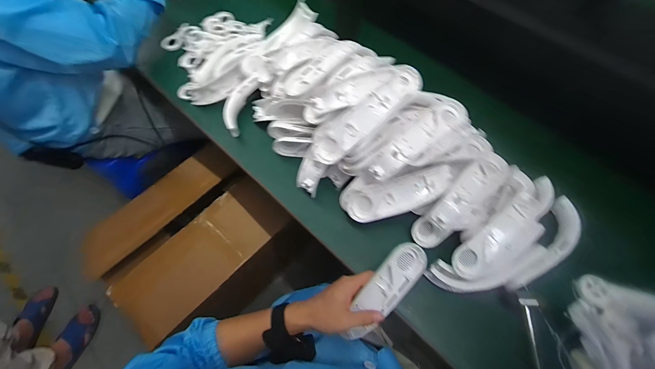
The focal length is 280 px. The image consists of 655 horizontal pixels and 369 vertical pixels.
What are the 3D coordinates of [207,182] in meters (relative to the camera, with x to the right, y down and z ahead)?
(-0.368, -0.007, 0.869)

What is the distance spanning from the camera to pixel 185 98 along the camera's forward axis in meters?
0.67

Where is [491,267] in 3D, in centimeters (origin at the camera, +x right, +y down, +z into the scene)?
(25.9, 13.1, 45.0)

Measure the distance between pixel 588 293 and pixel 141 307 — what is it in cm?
106.1

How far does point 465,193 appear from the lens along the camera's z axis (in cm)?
49.1

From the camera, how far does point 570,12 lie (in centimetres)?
88.5

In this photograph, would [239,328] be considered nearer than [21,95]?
Yes

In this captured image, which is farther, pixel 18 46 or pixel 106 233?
pixel 106 233

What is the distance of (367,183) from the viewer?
1.724 feet

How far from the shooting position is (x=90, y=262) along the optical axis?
2.730ft

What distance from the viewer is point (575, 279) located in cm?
48.2

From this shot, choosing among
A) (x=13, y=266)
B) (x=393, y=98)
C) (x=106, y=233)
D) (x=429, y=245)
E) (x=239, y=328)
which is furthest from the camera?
(x=13, y=266)

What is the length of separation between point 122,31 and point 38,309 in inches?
48.12

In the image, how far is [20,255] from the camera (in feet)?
4.01

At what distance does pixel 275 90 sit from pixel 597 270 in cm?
68.1

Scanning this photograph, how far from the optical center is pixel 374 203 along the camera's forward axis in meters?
0.51

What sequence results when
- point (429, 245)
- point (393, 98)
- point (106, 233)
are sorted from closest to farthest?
point (393, 98), point (429, 245), point (106, 233)

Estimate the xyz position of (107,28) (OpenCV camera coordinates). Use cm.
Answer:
(-47.9, -33.8, 61.8)

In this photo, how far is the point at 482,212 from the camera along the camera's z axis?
0.48 metres

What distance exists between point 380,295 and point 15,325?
4.769ft

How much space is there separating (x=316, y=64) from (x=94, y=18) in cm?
48.7

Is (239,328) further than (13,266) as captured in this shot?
No

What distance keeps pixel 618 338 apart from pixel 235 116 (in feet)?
2.56
